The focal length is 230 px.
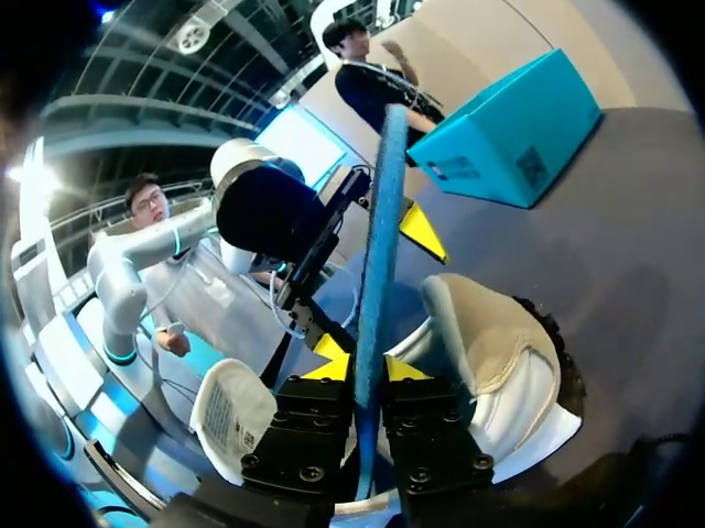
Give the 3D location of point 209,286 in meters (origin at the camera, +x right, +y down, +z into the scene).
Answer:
(-0.650, 0.066, 0.793)

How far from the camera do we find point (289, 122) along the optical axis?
4.749ft

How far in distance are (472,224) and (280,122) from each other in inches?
68.80

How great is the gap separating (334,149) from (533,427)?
184.1 cm

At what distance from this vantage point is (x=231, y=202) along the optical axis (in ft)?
0.448

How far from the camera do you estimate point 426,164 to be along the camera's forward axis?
48.0cm

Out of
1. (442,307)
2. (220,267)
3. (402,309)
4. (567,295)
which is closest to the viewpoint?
(442,307)

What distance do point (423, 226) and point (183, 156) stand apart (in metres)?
5.851

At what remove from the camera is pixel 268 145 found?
4.895 ft

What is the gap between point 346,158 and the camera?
69.26 inches

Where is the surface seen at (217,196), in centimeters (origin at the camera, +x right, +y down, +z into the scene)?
(-10.7, -5.3, 13.4)

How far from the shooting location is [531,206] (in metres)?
0.237

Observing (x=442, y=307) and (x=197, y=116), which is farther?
(x=197, y=116)

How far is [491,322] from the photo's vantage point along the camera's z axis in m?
0.072

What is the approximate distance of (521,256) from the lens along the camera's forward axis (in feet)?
0.680

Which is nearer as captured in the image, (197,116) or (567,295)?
(567,295)

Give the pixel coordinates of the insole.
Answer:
(377, 253)

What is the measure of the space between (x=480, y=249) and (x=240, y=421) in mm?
306
